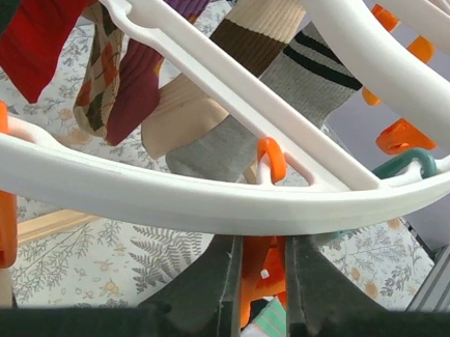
- teleop check: sideways distance from claw to the orange clip located at column 259, row 275 (cm)?
- left 0.2 cm
